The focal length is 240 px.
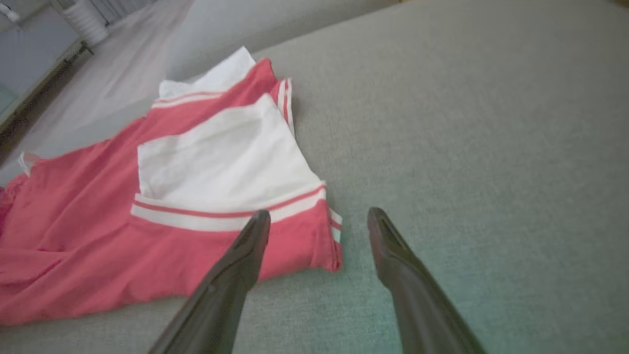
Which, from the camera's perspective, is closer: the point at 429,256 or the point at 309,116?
the point at 429,256

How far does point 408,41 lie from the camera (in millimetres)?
253

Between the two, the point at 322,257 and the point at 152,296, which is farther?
the point at 152,296

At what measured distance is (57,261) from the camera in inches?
7.66

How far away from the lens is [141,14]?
274.7 cm

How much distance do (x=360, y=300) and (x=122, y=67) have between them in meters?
2.448

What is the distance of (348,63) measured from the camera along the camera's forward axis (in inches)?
10.06

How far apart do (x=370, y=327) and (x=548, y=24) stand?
323mm

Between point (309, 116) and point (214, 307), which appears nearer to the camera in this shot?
point (214, 307)

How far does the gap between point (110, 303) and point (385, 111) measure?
257mm

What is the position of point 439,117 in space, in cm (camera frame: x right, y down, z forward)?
(9.8, -6.2, 18.7)

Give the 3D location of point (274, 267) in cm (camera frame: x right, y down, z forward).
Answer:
(-2.4, 4.3, 14.8)

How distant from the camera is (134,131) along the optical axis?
0.273m

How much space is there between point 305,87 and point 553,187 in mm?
216

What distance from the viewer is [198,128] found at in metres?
0.209

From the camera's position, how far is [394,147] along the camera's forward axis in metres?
0.182

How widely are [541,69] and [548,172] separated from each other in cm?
10.7

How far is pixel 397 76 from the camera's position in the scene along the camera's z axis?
22.3cm

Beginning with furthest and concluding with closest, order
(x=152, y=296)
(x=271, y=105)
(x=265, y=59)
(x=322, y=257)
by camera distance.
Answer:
1. (x=265, y=59)
2. (x=271, y=105)
3. (x=152, y=296)
4. (x=322, y=257)

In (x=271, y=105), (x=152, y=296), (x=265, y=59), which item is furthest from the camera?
(x=265, y=59)

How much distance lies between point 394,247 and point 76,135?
0.518 meters

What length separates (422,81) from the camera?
212mm

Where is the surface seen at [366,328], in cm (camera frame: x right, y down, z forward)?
(2.9, 7.4, 13.4)
